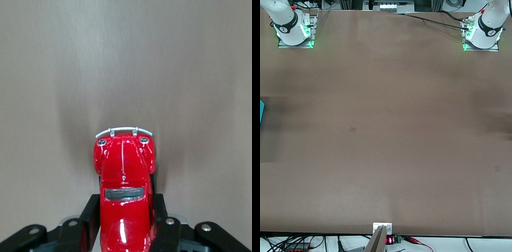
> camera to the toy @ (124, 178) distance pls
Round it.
0.14 m
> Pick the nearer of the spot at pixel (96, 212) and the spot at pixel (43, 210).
the spot at pixel (96, 212)
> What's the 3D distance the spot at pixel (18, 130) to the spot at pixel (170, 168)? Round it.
0.13 m
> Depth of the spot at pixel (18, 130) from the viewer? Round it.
0.17 m
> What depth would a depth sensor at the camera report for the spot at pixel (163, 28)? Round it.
0.15 m
